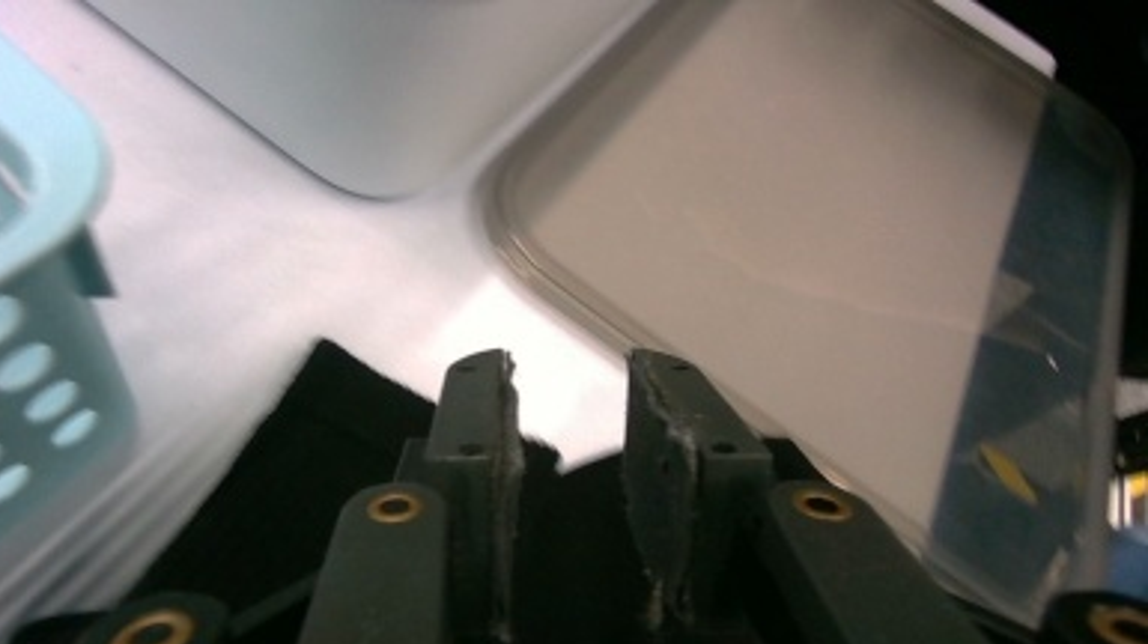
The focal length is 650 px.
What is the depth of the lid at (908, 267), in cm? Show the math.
Real size: about 23.6 cm
Opposite edges: (611, 53), (1112, 414)
Apparent size = sqrt((1112 - 611)^2 + (414 - 53)^2) = 618 px
Depth = focal length * real size / apparent size = 650 * 23.6 / 618 = 24.8 cm
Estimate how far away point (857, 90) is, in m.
0.299
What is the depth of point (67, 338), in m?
0.106
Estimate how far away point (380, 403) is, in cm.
16.9
